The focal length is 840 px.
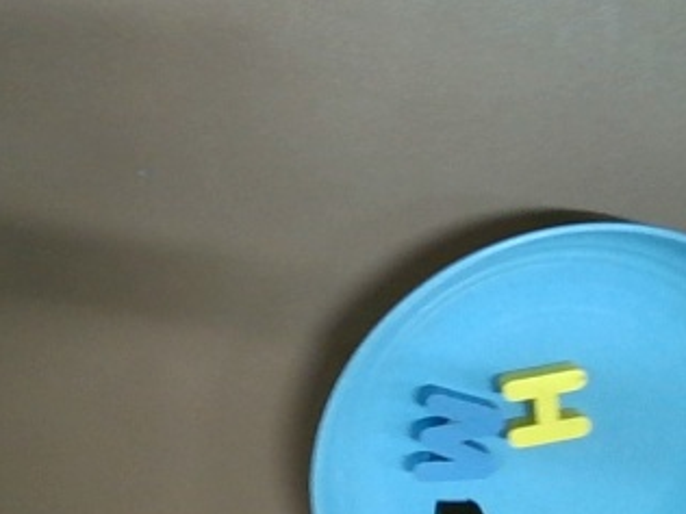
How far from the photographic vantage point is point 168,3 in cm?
27.9

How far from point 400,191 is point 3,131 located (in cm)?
14.4

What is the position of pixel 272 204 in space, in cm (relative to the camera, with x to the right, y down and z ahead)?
(-2.6, -1.9, 30.6)

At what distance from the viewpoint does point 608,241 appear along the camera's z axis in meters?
0.312

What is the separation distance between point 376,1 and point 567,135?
3.36 inches

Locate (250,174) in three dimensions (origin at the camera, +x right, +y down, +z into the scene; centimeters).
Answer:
(-3.4, -3.0, 30.1)

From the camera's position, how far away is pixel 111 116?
28.8cm

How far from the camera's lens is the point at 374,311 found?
32.4 cm

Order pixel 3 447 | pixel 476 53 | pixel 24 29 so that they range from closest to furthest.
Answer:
pixel 24 29 < pixel 476 53 < pixel 3 447

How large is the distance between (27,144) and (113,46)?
0.154ft

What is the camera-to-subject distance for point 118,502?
13.25 inches

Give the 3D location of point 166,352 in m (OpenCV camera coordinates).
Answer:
(-0.068, 0.036, 0.318)

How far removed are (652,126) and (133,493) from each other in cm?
24.3

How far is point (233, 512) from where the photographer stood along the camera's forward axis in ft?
1.130

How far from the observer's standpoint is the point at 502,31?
0.976 feet

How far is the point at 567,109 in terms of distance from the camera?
310 mm

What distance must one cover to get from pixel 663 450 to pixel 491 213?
0.406 feet

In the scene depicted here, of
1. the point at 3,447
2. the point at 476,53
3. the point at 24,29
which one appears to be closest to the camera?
the point at 24,29

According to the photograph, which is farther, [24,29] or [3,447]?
[3,447]

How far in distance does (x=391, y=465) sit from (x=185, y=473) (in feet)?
0.268

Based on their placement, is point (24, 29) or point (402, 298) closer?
point (24, 29)

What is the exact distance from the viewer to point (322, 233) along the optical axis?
1.022ft
